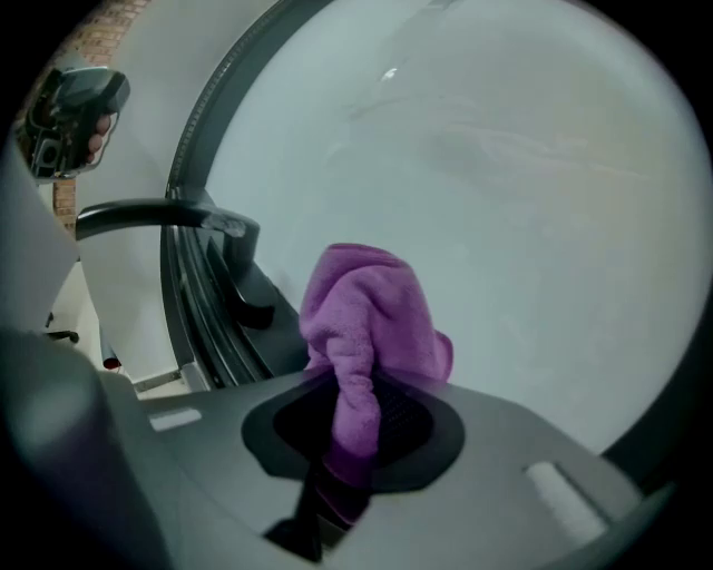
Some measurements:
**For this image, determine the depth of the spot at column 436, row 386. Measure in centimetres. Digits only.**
7.0

